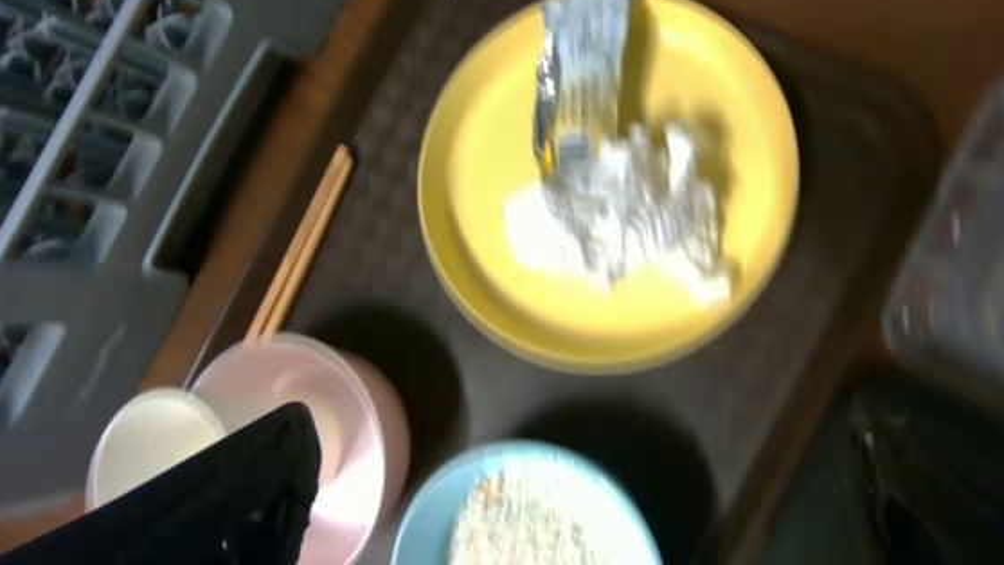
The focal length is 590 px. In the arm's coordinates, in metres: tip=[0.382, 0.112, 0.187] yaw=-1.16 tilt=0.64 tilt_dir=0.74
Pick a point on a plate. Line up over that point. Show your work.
Plate: at (578, 506)
Where the gripper would land: (666, 379)
Error right in the picture ≈ -0.042 m
Error up in the picture ≈ -0.059 m
Picture right, in the arm's axes = (cos(yaw), sin(yaw)) = (cos(-1.16), sin(-1.16)) = (0.399, -0.917)
Picture up, in the arm's axes = (-sin(yaw), cos(yaw)) = (0.917, 0.399)
Move = error right × picture right + error up × picture up = -0.042 × (0.399, -0.917) + (-0.059) × (0.917, 0.399) = (-0.071, 0.015) m
Target = tip + move = (0.382, 0.112) + (-0.071, 0.015) = (0.311, 0.127) m
Distance to move = √((-0.071)² + 0.015²) = 0.073 m
Lined up before moving (within 0.02 m)? 0.073 ≥ 0.02, so no
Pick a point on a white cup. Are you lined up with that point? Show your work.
White cup: at (153, 439)
Where the gripper would land: (666, 379)
Error right in the picture ≈ -0.218 m
Error up in the picture ≈ -0.026 m
Picture right, in the arm's axes = (cos(yaw), sin(yaw)) = (cos(-1.16), sin(-1.16)) = (0.399, -0.917)
Picture up, in the arm's axes = (-sin(yaw), cos(yaw)) = (0.917, 0.399)
Move = error right × picture right + error up × picture up = -0.218 × (0.399, -0.917) + (-0.026) × (0.917, 0.399) = (-0.111, 0.190) m
Target = tip + move = (0.382, 0.112) + (-0.111, 0.190) = (0.271, 0.302) m
Distance to move = √((-0.111)² + 0.190²) = 0.220 m
Lined up (within 0.02 m)? 0.220 ≥ 0.02, so no
